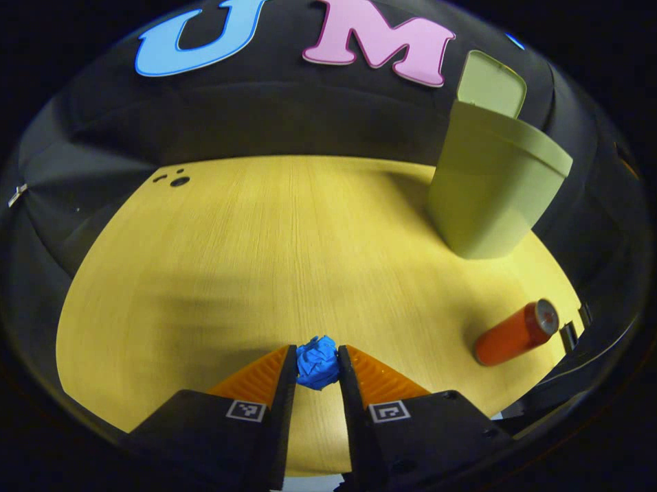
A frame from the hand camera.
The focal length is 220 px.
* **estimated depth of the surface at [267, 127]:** 17.8 inches
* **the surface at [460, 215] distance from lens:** 13.5 inches
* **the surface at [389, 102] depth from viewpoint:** 16.6 inches
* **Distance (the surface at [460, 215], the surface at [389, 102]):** 14.1 inches
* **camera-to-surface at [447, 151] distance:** 13.6 inches
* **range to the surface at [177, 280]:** 9.7 inches
